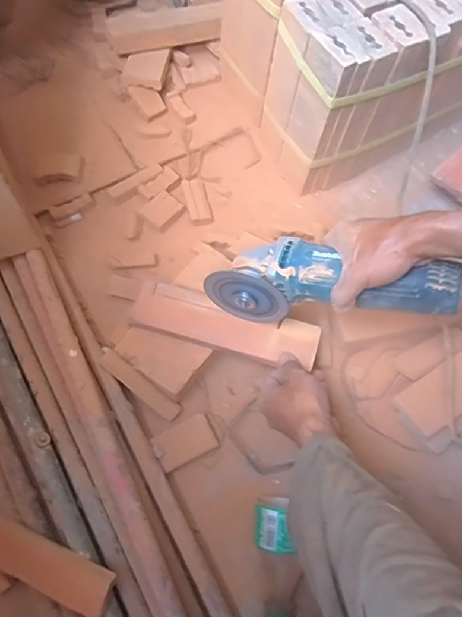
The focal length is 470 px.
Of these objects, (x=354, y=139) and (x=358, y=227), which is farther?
(x=354, y=139)

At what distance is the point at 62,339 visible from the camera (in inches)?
22.36

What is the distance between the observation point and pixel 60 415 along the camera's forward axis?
0.570 metres

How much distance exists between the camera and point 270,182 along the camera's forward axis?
0.751 metres

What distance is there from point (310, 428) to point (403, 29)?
1.524 feet

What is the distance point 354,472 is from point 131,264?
0.422 m

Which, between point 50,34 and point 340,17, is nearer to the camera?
point 340,17

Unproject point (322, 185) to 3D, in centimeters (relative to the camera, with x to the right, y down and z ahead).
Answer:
(14.3, -19.3, 74.2)

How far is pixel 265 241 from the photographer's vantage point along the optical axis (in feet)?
2.263

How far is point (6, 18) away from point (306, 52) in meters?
0.582

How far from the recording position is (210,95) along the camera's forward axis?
788 millimetres

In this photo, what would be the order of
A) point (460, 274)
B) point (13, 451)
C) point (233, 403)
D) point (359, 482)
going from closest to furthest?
point (359, 482) → point (460, 274) → point (13, 451) → point (233, 403)

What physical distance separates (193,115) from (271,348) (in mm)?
430

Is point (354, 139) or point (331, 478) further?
point (354, 139)

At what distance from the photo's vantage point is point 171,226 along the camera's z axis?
703 mm

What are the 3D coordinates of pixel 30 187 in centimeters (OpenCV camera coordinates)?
(-29.6, -17.8, 69.7)

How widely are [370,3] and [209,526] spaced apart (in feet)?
2.134

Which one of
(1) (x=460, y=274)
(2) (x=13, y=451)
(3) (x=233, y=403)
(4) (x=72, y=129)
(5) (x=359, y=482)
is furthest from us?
(4) (x=72, y=129)

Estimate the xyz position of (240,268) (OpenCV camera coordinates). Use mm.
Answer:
(11, -46, 540)

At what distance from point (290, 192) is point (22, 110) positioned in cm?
44.8

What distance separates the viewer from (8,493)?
1.760 feet

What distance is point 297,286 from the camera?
0.522 meters

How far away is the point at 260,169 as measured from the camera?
2.490 feet
